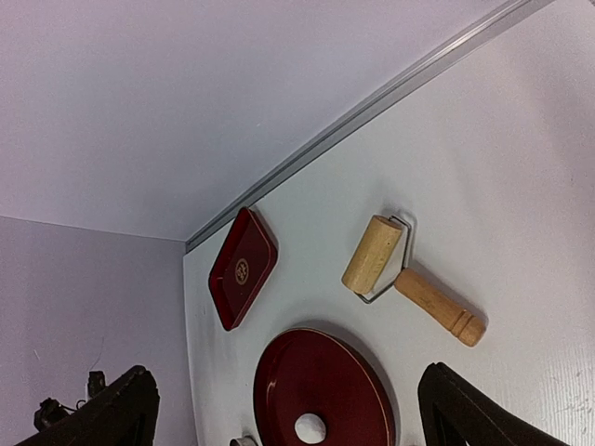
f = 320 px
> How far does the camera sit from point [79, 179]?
Judging by eye, point [79, 179] is 57.2 cm from the camera.
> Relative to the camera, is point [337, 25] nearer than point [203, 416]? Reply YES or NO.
YES
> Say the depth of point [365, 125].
Point [365, 125] lies at roughly 44.8 cm from the camera.
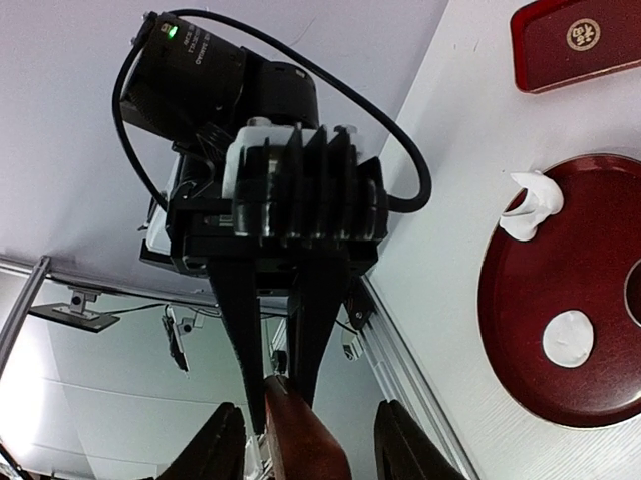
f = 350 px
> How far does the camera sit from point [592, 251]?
Judging by eye, point [592, 251] is 30.8 cm from the camera.
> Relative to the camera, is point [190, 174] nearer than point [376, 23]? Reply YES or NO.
YES
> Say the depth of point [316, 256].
Point [316, 256] lies at roughly 14.5 cm from the camera.
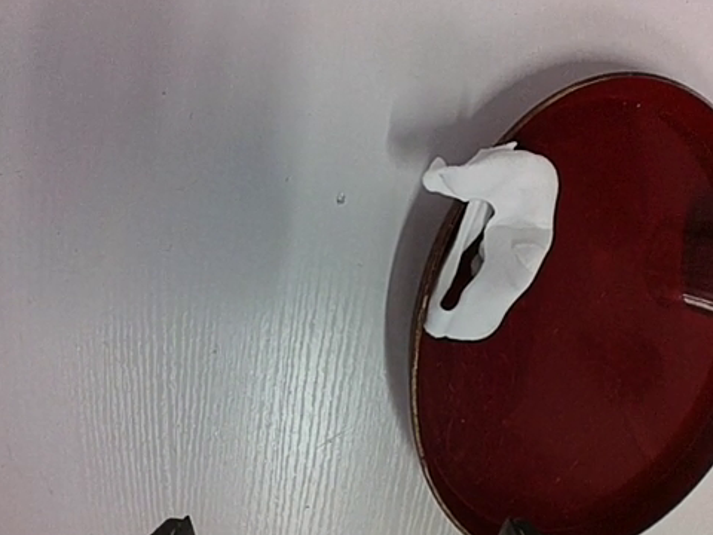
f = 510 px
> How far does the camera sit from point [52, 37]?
Judging by eye, point [52, 37] is 18.4 cm from the camera.
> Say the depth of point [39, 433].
Point [39, 433] lies at roughly 20.6 cm from the camera.
